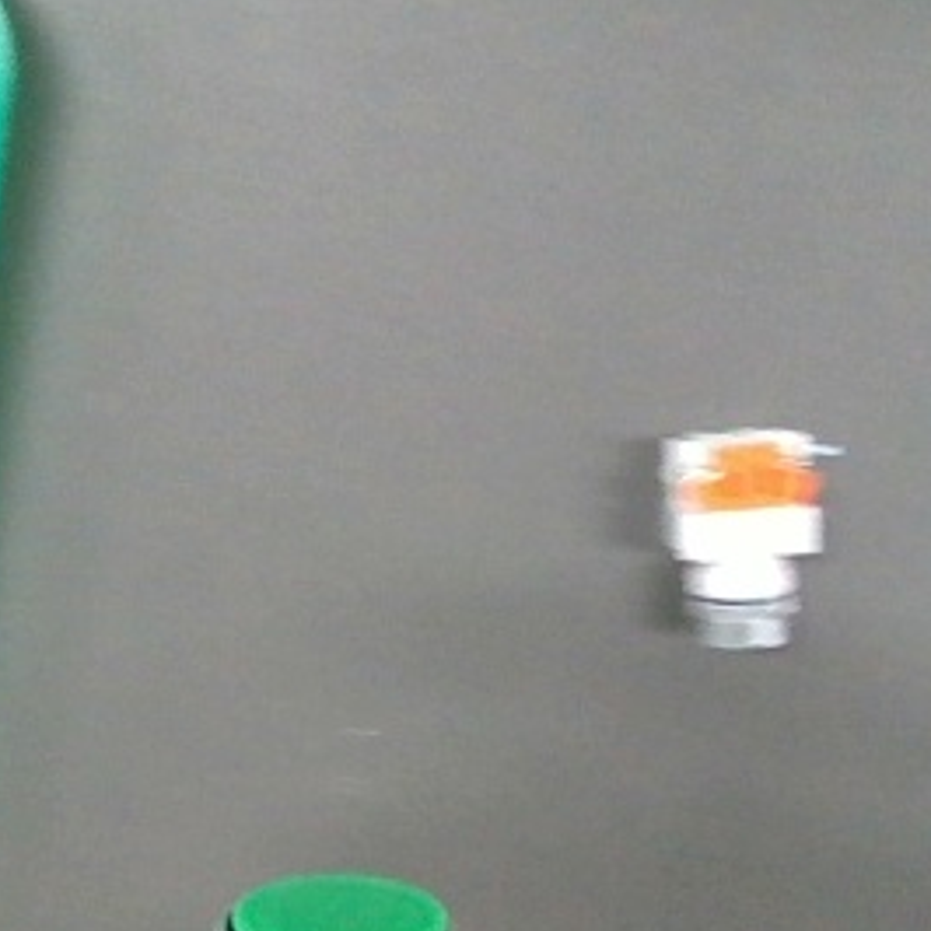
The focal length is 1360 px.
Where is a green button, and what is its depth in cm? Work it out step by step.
Pixel: (344, 925)
Edges: (232, 924), (446, 924)
Size in the image = 446 − 232 = 214 px
Real size ≈ 2.3 cm
Distance from the camera = focal length × real size / size in the image = 1360 × 2.3 / 214 = 14.6 cm
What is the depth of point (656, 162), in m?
0.395
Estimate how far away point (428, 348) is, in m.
0.411
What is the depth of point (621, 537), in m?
0.428
